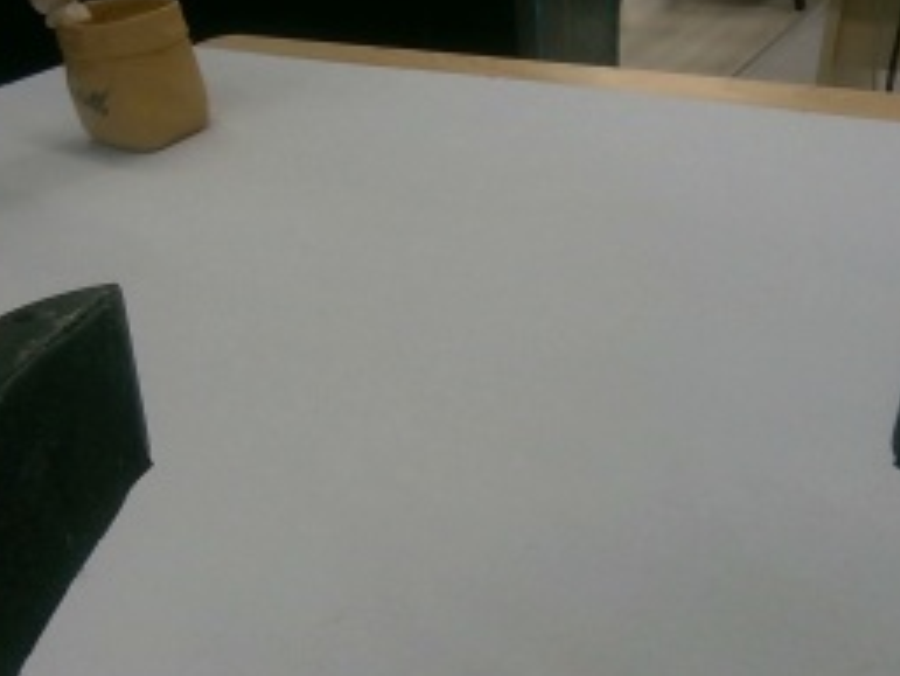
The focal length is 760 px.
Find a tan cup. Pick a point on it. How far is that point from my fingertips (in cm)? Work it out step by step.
Where the fingertips would meet: pixel (524, 373), depth ~ 11.2 cm
Tan cup: pixel (138, 92), depth ~ 44.8 cm
Ahead = object depth - fingertip depth = 44.8 - 11.2 = 33.6 cm
Right of the fingertips ~ -20.1 cm
Down from the fingertips ~ -14.6 cm
Straight-line distance = sqrt(ahead**2 + right**2 + down**2) = sqrt(33.6**2 + (-20.1)**2 + (-14.6)**2) = 41.8 cm
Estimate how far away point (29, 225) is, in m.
0.397
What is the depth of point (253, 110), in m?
0.518
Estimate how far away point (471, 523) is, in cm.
20.7
